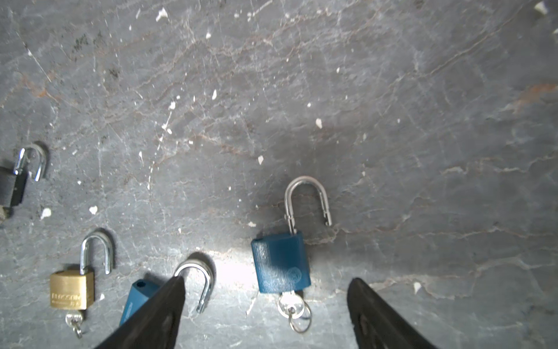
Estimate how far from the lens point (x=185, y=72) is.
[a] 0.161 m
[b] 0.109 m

a

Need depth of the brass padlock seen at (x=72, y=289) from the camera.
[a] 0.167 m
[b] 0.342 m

a

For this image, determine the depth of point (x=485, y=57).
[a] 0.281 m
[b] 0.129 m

b

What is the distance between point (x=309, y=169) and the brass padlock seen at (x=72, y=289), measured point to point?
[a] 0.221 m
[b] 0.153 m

a

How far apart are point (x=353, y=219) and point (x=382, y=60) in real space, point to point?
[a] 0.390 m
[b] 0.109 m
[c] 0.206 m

b

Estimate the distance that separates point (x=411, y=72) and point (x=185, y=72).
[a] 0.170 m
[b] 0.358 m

a

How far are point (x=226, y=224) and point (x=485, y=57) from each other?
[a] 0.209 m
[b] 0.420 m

a

